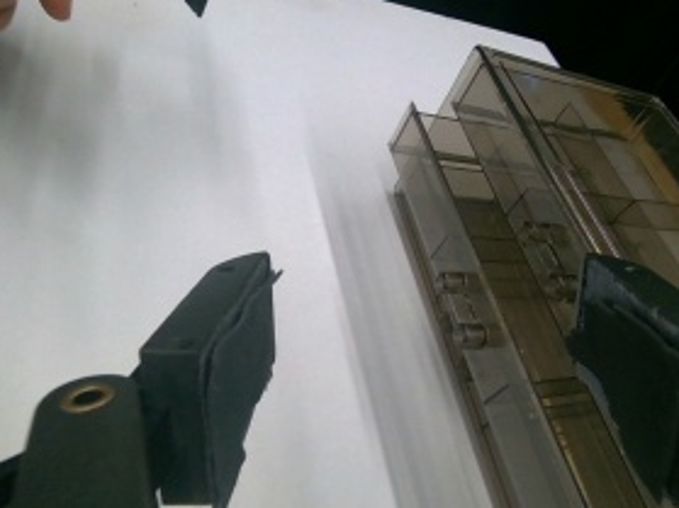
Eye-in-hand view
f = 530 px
Seen from the camera, point (324,436) lies at a depth of 218 millimeters.
The depth of point (159,15) minus the depth of point (346,477) comes out to 154 millimeters.
The camera's distance to point (604,200) comes out to 239 millimeters.
The distance of point (354,154) from point (604,200) is about 158 millimeters.
Of the two, point (354,154) and point (59,15), the one nearest the camera is point (59,15).
